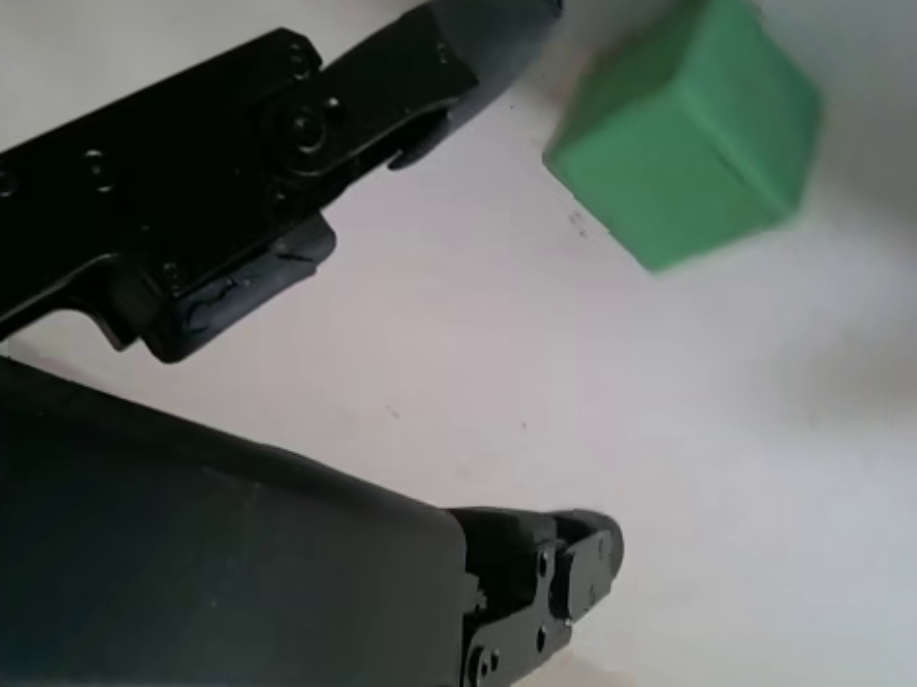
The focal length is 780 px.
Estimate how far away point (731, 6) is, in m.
0.198
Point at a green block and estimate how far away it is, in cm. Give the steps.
Pixel: (690, 130)
Endpoints: (597, 217), (790, 61)
Size in the image = √((790 - 597)² + (217 - 61)²) = 248 px
Physical size ≈ 6.4 cm
Depth = focal length × physical size / size in the image = 780 × 6.4 / 248 = 20.1 cm
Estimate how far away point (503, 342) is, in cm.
36.7
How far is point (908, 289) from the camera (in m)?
0.245
